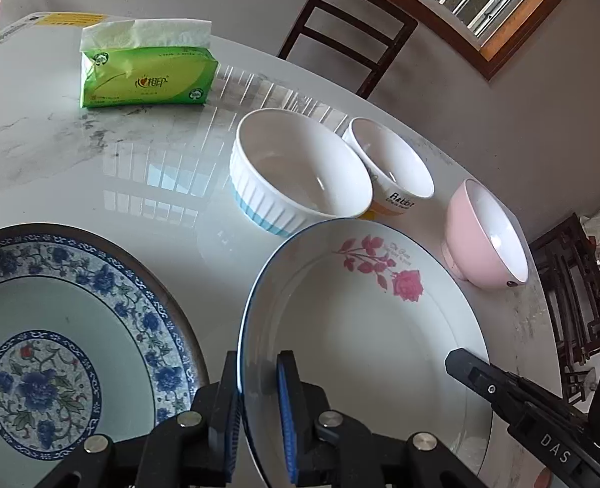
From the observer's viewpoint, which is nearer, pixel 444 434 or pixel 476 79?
pixel 444 434

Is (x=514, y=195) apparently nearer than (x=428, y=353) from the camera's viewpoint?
No

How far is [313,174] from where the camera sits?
28.2cm

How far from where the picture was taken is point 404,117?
3.870ft

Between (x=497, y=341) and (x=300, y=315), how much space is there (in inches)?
14.89

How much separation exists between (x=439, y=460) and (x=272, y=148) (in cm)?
25.2

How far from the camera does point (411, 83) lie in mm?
1050

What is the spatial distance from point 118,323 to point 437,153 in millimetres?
650

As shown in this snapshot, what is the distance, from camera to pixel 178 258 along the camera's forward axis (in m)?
0.199

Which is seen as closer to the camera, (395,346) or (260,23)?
(395,346)

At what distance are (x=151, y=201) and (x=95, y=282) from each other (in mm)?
87

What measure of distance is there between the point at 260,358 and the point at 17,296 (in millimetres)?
151

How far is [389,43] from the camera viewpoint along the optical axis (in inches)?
33.53

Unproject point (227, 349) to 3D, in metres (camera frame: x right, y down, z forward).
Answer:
(-0.046, 0.068, 0.183)

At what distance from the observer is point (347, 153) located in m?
0.264

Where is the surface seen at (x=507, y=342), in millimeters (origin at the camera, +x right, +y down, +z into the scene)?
(329, 138, 379)

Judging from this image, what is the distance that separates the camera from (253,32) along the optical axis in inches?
33.92

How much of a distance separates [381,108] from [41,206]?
123.9cm

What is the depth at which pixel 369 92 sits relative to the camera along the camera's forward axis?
0.987 metres

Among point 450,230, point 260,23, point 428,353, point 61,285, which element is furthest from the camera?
point 260,23

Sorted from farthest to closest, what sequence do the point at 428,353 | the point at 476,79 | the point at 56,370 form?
1. the point at 476,79
2. the point at 428,353
3. the point at 56,370

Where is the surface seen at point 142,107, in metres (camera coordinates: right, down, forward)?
(-0.155, -0.146, 0.262)

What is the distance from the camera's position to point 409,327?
7.10 inches
